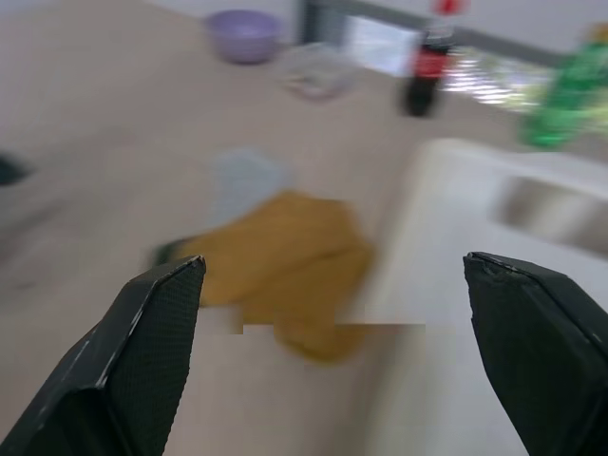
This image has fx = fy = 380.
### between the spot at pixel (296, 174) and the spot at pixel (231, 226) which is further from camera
The spot at pixel (296, 174).

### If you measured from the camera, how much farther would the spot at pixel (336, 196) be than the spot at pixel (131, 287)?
13.0 inches.

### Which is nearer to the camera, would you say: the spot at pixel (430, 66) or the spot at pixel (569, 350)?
The spot at pixel (569, 350).

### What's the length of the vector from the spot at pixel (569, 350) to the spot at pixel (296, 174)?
14.8 inches.

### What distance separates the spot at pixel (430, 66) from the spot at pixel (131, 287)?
19.6 inches.

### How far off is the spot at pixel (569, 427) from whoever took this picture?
2.4 inches.

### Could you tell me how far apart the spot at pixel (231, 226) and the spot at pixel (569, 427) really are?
12.2 inches.

